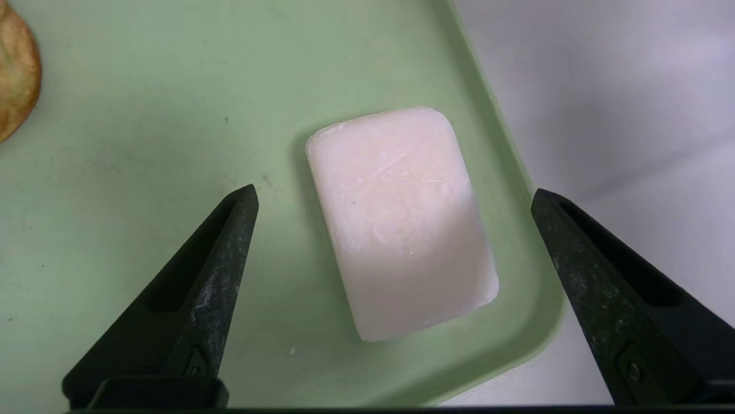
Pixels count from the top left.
Width-wise, the white soap bar comes in at 2.4 inches.
As far as I can tell, the white soap bar is 5.6 inches from the camera.
The distance from the camera to the green tray comes out to 6.3 inches.
From the green tray at (114, 144) to the white soap bar at (402, 221) it is 5.1 inches.
